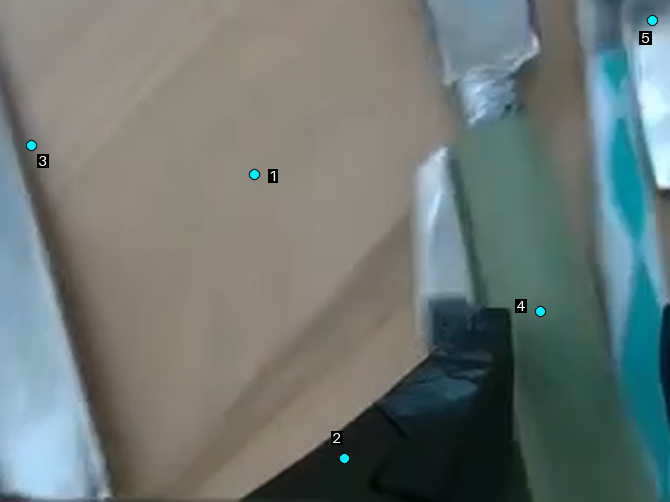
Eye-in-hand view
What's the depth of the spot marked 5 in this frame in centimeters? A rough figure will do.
12cm
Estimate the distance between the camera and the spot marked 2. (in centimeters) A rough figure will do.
7cm
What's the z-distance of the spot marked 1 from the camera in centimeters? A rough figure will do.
13cm
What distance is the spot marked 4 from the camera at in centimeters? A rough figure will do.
12cm
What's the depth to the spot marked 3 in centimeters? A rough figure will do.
14cm
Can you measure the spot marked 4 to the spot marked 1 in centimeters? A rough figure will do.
5cm
